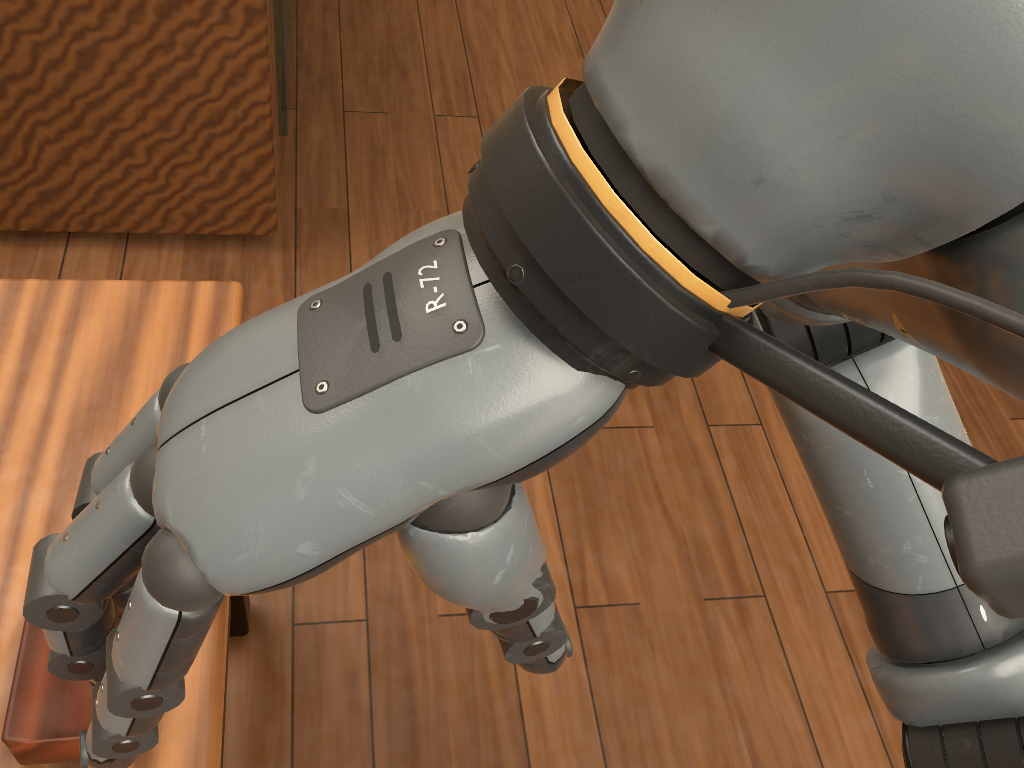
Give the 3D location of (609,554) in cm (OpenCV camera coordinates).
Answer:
(19.4, 33.9, 189.6)

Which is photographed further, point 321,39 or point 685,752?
point 321,39

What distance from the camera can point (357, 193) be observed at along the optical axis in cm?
249.6

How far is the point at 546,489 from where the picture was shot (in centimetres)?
197.5

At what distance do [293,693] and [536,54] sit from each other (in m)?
2.195

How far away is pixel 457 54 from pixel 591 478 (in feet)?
5.316

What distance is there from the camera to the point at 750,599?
1.876 m

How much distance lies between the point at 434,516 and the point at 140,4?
189.3cm

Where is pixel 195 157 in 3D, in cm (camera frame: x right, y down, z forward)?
(-68.6, -49.1, 206.9)

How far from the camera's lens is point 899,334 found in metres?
0.237

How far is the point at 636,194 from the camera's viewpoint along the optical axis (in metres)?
0.163

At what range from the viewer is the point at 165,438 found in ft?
0.673

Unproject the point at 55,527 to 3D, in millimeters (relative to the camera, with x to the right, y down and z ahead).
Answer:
(-434, 137, 908)

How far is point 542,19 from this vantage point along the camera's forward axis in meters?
3.222

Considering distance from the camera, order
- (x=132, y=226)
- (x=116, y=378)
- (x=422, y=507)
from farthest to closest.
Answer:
1. (x=132, y=226)
2. (x=116, y=378)
3. (x=422, y=507)

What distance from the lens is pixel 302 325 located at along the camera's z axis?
20.3 centimetres

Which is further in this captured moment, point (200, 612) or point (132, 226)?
point (132, 226)

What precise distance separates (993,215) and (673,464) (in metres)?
1.954

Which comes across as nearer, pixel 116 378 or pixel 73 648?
pixel 73 648

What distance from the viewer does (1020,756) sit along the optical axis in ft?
1.580

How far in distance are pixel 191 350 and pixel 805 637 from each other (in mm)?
1313

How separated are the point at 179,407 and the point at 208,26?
1.853 meters

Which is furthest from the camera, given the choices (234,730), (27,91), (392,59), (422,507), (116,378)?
(392,59)
